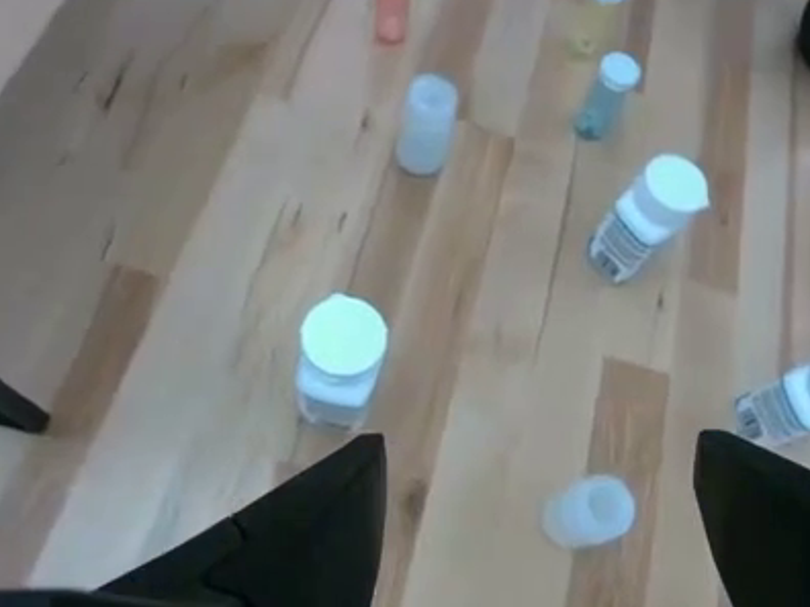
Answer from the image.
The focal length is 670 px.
In a frame centered on the white bottle at 667,195 with image x pointing right, is the x coordinate of the cap at 344,330 negative or positive?
negative

Which of the cap at 344,330 or the labelled bottle at 618,72 would a wiper moving upward from the image's bottom border reach sooner?
the cap

A scan reads the image's pixels row by row starting from the bottom. Which does it reach first, the cap at 344,330 or the labelled bottle at 618,72?
the cap

Measuring how far the cap at 344,330 is from the white bottle at 667,195, with the tape's end hooked on the white bottle at 667,195, which way does the tape run across the photo: left or right?
left

Drag the labelled bottle at 618,72 horizontally toward the nearest side edge of the frame. Which of its sides is at the back, right or left?
left

